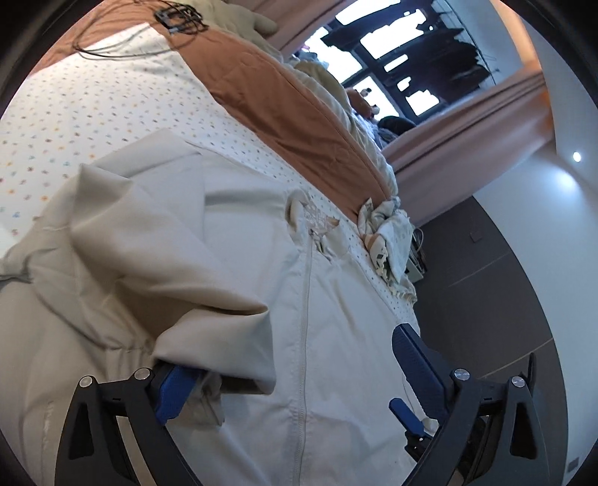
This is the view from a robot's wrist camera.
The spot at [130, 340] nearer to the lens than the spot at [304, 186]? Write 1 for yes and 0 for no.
1

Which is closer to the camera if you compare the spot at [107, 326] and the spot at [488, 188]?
That's the spot at [107, 326].

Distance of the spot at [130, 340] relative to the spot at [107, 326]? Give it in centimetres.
Somewhere around 2.1 cm.

